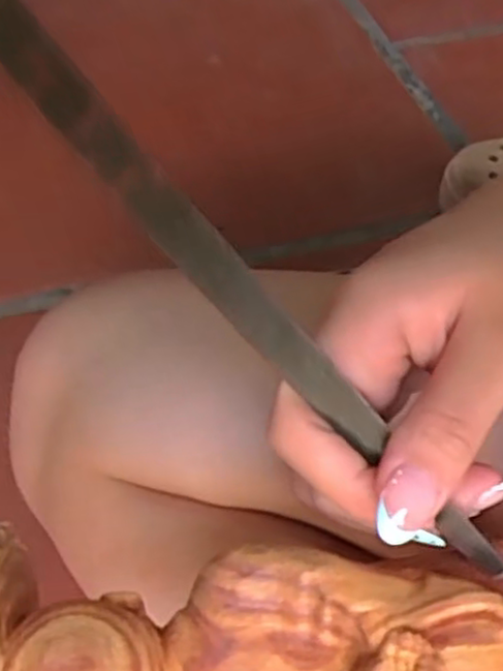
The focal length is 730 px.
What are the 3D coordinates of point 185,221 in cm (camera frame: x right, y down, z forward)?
(-1.6, -2.8, 18.2)

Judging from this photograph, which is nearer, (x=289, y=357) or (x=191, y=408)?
(x=289, y=357)

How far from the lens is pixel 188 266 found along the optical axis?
0.185 metres

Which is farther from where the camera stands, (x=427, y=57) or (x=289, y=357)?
(x=427, y=57)

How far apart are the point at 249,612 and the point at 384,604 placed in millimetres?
35

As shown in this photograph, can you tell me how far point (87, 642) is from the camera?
17.1 cm

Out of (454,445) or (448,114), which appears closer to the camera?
(454,445)

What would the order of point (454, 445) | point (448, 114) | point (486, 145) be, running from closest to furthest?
point (454, 445), point (486, 145), point (448, 114)

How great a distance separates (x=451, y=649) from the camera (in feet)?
0.589

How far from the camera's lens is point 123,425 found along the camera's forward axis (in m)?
0.289

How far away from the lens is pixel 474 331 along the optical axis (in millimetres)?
187

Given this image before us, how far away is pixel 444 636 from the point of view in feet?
0.589

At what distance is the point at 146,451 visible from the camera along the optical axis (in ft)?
0.940

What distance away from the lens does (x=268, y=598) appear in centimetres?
19.0

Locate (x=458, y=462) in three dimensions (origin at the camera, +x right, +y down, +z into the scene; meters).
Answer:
(0.051, 0.032, 0.178)

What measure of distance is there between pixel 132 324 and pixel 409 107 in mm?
474

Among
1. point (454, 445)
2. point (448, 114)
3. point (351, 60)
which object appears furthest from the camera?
point (351, 60)

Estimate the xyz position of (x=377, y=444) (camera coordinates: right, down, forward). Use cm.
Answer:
(3.3, 2.8, 18.9)

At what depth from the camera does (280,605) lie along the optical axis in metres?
0.189

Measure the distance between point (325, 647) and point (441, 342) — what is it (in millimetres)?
85

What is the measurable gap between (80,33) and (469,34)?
403 millimetres

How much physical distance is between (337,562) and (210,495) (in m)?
0.106

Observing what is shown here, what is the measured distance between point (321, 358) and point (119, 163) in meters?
0.070
